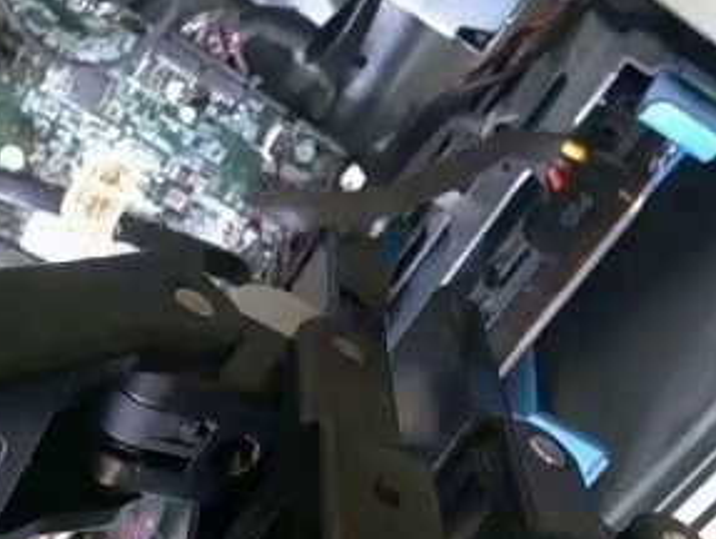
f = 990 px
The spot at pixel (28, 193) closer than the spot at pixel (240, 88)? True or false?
true
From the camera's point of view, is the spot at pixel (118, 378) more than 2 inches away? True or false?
true
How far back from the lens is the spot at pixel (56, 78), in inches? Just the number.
13.2
